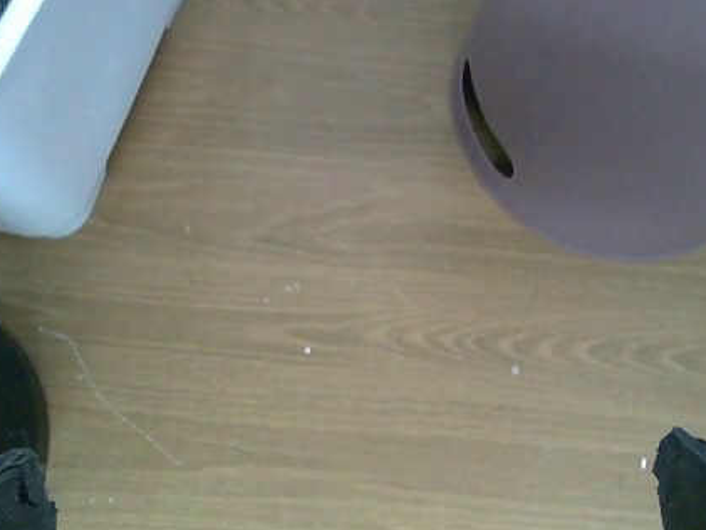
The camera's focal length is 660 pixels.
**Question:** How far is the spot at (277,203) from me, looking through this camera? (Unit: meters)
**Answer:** ~0.412 metres

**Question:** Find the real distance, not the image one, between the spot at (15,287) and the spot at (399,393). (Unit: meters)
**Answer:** ~0.236 metres

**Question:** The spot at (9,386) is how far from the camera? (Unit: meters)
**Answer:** ~0.349 metres

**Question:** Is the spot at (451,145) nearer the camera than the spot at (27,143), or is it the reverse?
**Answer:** The spot at (27,143)

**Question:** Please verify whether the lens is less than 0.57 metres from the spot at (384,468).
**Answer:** Yes

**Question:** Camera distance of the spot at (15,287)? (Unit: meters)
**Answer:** ~0.390 metres

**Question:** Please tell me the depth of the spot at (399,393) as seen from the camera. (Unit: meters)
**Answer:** ~0.377 metres

